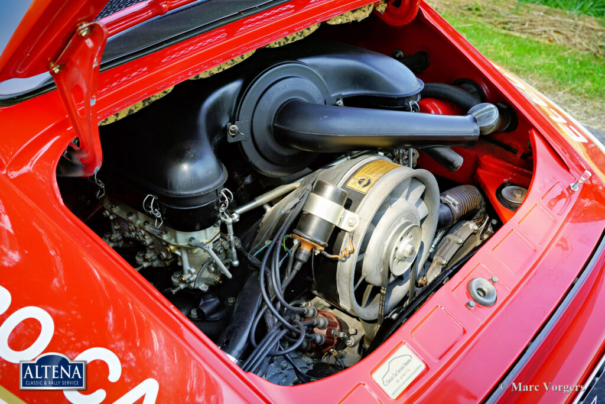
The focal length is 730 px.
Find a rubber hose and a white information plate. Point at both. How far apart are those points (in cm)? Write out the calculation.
Rubber hose: at (450, 94), depth: about 136.2 cm
White information plate: at (398, 371), depth: about 93.9 cm
Offset in the image plane: about 44.6 cm
Depth offset = 136.2 - 93.9 = 42.3 cm
Total distance = sqrt(offset in the image plane^2 + depth offset^2) = sqrt(44.6^2 + 42.3^2) = 61.5 cm
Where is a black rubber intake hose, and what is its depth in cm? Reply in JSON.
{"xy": [367, 128], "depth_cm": 106.8}
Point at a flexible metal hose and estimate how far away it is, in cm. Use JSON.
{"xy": [461, 206], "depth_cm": 130.1}
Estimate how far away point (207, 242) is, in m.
1.029
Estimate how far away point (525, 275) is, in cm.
105.8
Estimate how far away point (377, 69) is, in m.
1.208
